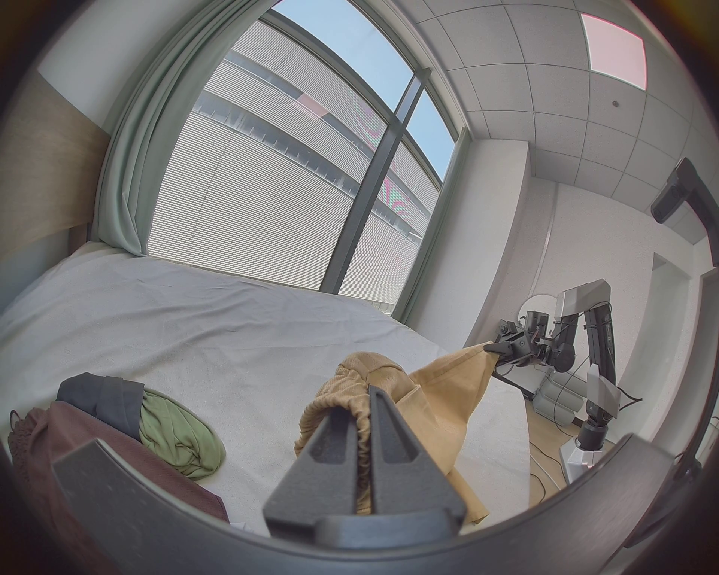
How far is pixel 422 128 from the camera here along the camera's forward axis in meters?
1.662

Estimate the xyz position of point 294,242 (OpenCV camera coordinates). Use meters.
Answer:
(-0.458, -0.320, 1.320)

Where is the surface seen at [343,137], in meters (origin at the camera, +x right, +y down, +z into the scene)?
(-0.115, -1.143, 1.252)

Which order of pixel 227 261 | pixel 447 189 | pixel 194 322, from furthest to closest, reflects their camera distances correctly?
1. pixel 447 189
2. pixel 227 261
3. pixel 194 322

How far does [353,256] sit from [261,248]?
0.742m

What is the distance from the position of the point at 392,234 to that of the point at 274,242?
1.117 m

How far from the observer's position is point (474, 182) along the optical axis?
1991mm

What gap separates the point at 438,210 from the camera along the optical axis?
2060 mm

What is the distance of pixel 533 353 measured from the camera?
28.9 centimetres

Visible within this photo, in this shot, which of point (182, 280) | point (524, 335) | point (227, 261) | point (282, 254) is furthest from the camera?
point (282, 254)

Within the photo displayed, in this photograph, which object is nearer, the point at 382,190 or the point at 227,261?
the point at 227,261

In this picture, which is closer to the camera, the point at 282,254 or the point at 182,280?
the point at 182,280

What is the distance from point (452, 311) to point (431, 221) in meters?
1.035

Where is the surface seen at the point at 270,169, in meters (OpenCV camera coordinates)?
(-0.538, -0.723, 1.009)

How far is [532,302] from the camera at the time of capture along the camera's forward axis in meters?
1.950

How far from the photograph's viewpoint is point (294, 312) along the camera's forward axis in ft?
2.824

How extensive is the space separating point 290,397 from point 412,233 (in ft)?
6.647

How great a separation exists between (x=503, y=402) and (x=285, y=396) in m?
0.915

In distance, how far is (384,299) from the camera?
6.880ft

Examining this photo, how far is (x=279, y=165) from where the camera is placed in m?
1.035

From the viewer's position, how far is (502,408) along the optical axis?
609 millimetres

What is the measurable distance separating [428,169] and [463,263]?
112.2 centimetres
